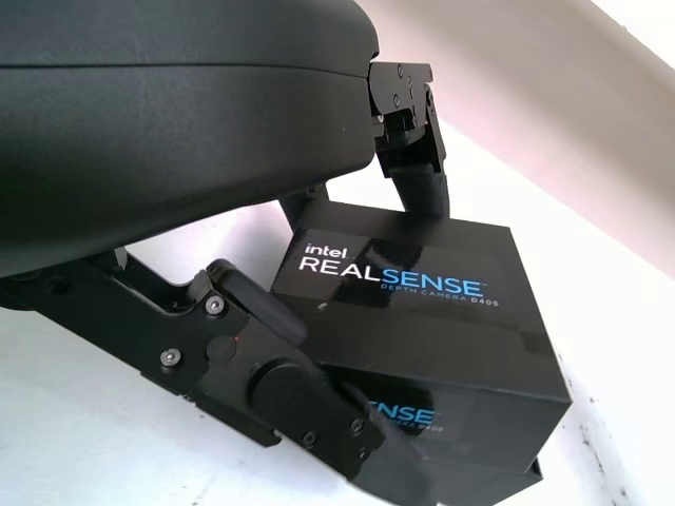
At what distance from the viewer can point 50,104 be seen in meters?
0.04

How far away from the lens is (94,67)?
1.83 inches

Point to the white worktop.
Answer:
(622, 316)

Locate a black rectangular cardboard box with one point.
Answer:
[421,328]

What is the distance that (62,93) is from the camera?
45mm

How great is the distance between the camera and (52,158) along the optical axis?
0.04 m
